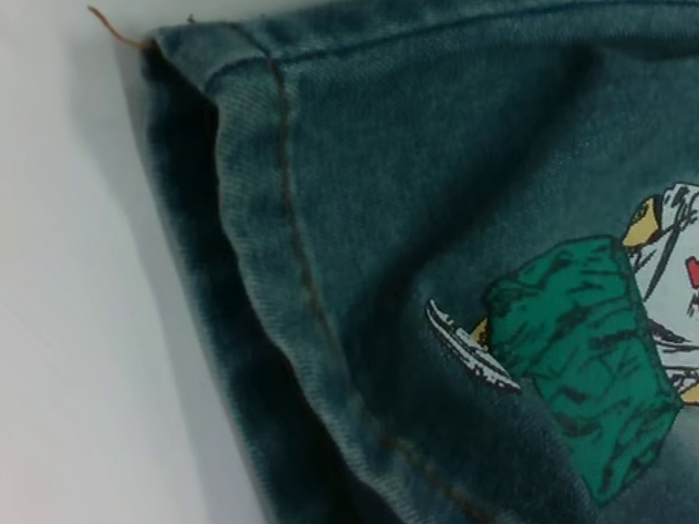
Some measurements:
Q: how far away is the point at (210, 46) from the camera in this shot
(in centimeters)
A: It's roughly 16.9 cm from the lens.
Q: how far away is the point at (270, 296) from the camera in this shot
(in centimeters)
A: It's roughly 17.6 cm from the lens.
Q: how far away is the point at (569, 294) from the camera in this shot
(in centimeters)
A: It's roughly 22.2 cm from the lens.
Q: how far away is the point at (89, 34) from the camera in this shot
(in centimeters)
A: It's roughly 17.1 cm from the lens.
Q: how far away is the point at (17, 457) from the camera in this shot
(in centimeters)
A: It's roughly 15.3 cm from the lens.
